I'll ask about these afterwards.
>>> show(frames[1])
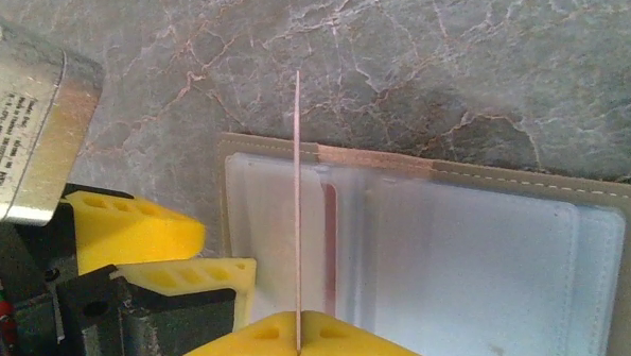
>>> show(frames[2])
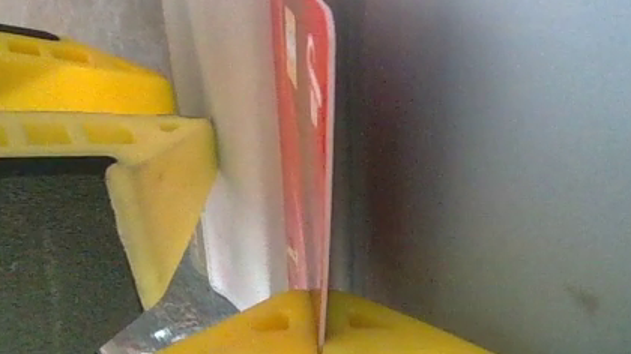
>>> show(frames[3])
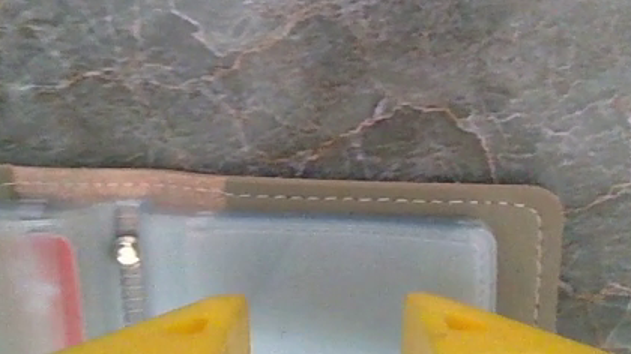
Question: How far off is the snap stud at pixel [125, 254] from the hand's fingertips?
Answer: 1.8 inches.

